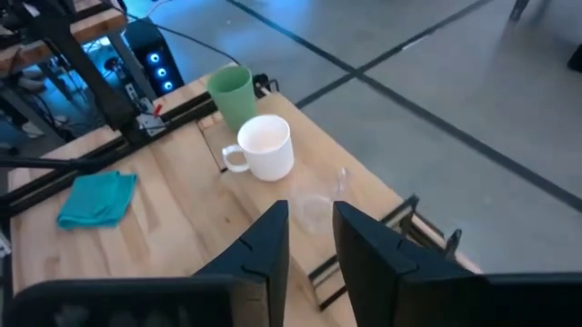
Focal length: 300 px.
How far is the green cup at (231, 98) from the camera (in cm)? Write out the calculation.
Real size ≈ 7.3 cm
Edge pixels: (217, 107), (252, 87)
Size in the image = √((252 - 217)² + (107 - 87)²) = 40 px
Depth = focal length × real size / size in the image = 300 × 7.3 / 40 = 54.8 cm
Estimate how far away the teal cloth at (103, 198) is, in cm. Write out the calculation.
Real size ≈ 16.7 cm
Edge pixels: (65, 201), (131, 197)
Size in the image = √((131 - 65)² + (201 - 197)²) = 66 px
Depth = focal length × real size / size in the image = 300 × 16.7 / 66 = 75.9 cm
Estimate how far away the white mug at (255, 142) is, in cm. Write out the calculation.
Real size ≈ 10.9 cm
Edge pixels: (252, 118), (261, 180)
Size in the image = √((261 - 252)² + (180 - 118)²) = 63 px
Depth = focal length × real size / size in the image = 300 × 10.9 / 63 = 51.9 cm
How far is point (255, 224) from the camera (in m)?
0.082
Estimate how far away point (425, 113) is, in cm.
197.6
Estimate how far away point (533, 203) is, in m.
1.483
